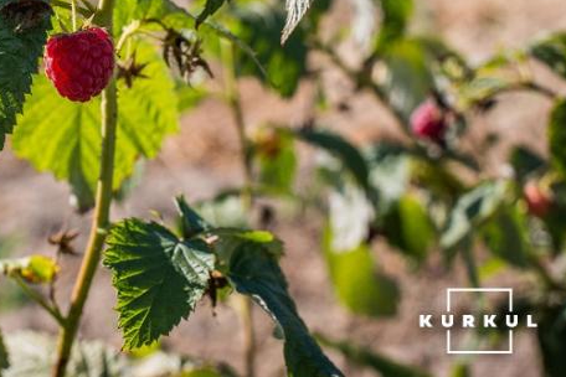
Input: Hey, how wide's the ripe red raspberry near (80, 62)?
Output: 0.020 meters
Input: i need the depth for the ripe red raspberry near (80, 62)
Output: 0.459 meters
